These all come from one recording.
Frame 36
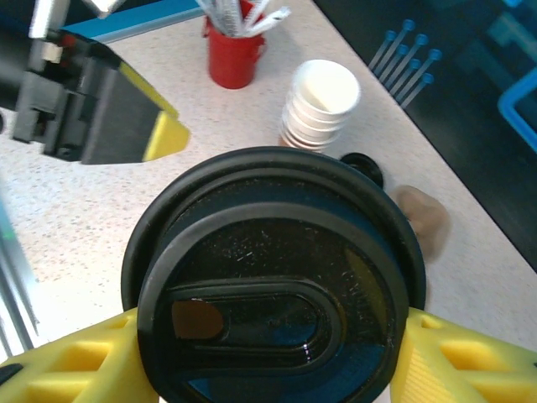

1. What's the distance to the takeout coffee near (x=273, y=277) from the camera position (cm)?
8.2
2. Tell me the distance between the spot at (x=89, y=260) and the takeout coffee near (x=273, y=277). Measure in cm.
46.7
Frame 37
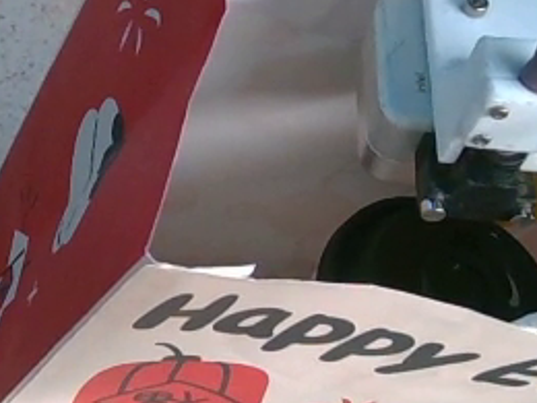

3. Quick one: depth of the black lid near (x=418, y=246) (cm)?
28.3
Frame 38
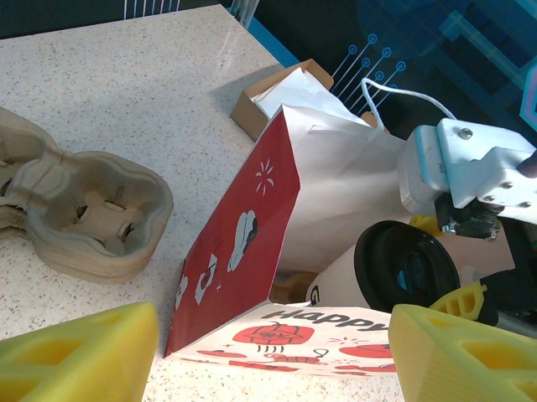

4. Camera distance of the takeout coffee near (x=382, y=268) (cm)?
22.7
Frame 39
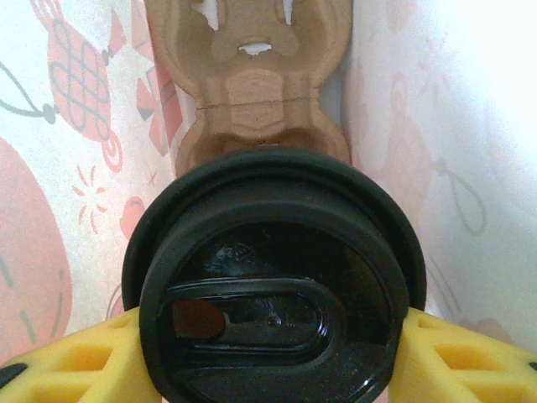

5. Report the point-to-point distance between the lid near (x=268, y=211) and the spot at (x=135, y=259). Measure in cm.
4.2
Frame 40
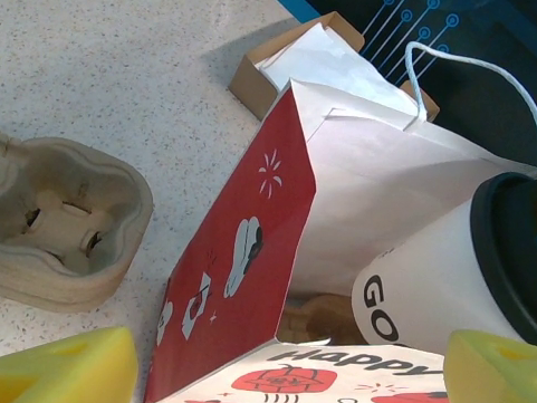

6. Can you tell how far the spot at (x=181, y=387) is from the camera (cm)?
22.6
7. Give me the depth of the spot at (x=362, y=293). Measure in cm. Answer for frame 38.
22.7
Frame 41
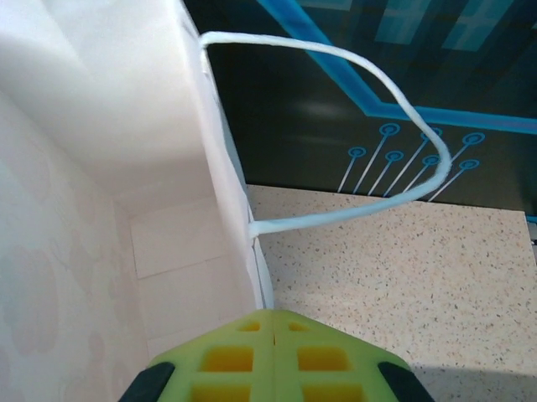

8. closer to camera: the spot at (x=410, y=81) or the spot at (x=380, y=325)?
spot at (x=410, y=81)
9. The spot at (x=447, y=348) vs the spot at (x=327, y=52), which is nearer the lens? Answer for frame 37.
spot at (x=447, y=348)
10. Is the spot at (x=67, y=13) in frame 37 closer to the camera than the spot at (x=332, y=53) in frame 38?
yes
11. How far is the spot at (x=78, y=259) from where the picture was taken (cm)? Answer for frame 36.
46.4
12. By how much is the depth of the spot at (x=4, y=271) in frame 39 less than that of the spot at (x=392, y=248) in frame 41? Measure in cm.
30.1
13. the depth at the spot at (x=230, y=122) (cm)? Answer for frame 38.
52.2
